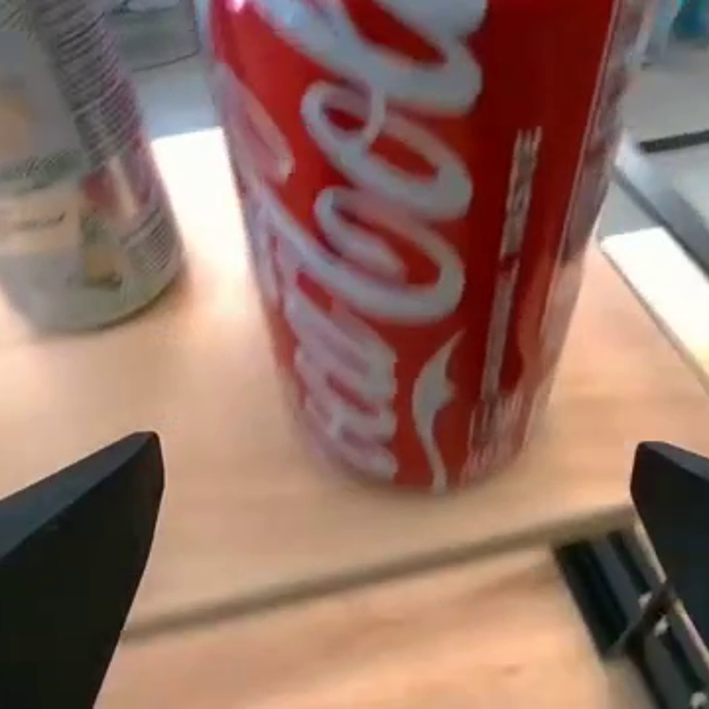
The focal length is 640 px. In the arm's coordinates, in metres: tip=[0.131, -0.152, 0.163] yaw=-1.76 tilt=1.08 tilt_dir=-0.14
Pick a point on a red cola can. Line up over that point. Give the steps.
Red cola can: pixel (430, 217)
Spot straight below the gripper: (417, 562)
Error right in the picture ≈ 0.004 m
Error up in the picture ≈ 0.012 m
Picture right, in the arm's axes = (cos(yaw), sin(yaw)) = (cos(-1.76), sin(-1.76)) = (-0.188, -0.982)
Picture up, in the arm's axes = (-sin(yaw), cos(yaw)) = (0.982, -0.188)
Move = error right × picture right + error up × picture up = 0.004 × (-0.188, -0.982) + 0.012 × (0.982, -0.188) = (0.011, -0.006) m
New position = tip + move = (0.131, -0.152) + (0.011, -0.006) = (0.142, -0.158) m
Length of the move = √(0.011² + (-0.006)²) = 0.013 m
Lined up before moving (within 0.02 m)? 0.013 < 0.02, so yes
